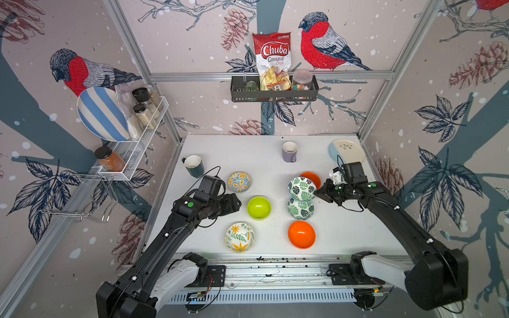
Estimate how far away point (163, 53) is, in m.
0.90
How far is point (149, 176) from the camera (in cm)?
98.0
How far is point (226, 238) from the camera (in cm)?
79.8
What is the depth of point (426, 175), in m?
0.80
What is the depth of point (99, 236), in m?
0.66
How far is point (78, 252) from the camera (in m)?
0.60
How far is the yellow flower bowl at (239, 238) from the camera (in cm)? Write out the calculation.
Endpoints: (226, 231), (252, 244)
Actual size ≈ 12.1 cm
Apparent size = sqrt((252 - 226)^2 + (244 - 231)^2) = 29 px
Focal length ≈ 190 px
Distance = focal length * actual size / apparent size = 190 * 12.1 / 29 = 79.3 cm
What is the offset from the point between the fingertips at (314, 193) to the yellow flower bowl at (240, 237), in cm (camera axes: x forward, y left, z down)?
1.6, 31.6, 19.4
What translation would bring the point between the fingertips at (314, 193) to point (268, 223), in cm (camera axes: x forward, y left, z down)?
6.8, 19.3, 15.0
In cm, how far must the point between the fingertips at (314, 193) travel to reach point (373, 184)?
26.3
